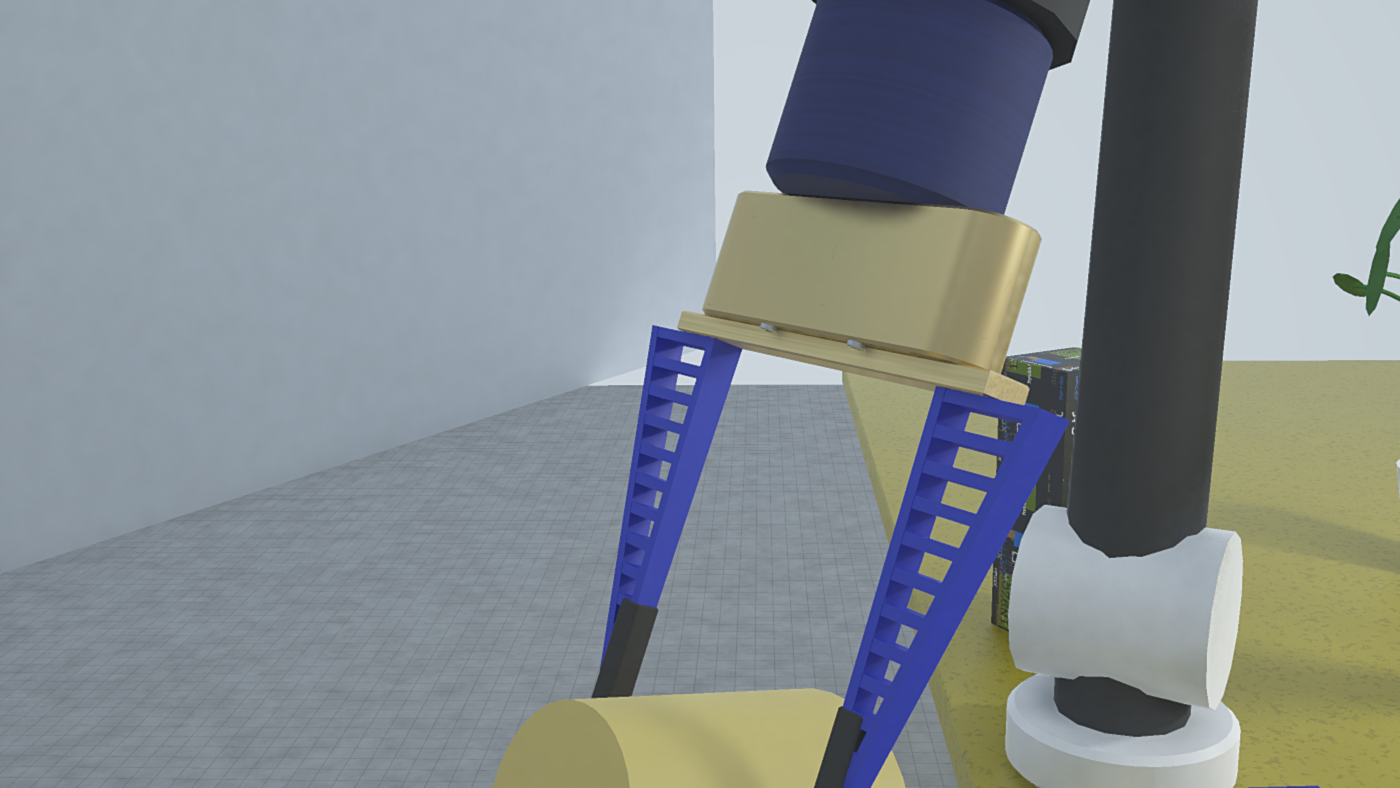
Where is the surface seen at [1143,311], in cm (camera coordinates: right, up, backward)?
(23.6, 4.4, -72.4)

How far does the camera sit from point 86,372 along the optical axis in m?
3.311

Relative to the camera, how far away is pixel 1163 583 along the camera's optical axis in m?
0.717

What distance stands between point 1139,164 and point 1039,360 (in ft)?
0.787

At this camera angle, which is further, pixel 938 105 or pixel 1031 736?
pixel 1031 736

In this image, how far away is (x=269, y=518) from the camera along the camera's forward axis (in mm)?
3562

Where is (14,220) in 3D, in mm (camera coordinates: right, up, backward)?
(-1566, 396, -3113)

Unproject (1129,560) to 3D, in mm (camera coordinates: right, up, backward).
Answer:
(230, -89, -731)

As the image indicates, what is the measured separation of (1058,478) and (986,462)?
0.521 metres

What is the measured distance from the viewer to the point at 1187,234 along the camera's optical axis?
71.7 centimetres

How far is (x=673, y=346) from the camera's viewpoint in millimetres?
414

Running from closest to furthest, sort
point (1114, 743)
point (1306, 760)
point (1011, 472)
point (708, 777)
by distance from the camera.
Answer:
point (1011, 472) < point (708, 777) < point (1114, 743) < point (1306, 760)

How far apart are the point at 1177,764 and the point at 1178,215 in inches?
11.42

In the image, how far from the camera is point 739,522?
347.5 centimetres

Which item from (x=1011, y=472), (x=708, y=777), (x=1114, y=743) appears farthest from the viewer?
(x=1114, y=743)

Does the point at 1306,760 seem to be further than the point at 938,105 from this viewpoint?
Yes

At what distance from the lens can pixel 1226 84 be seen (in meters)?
0.714

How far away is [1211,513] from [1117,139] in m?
0.626

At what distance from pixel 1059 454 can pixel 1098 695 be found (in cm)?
21.1

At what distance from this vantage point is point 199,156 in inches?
139.23

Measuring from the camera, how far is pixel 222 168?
3604 mm

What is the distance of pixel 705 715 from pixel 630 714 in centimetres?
2.2

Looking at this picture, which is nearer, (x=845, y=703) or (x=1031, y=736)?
(x=845, y=703)
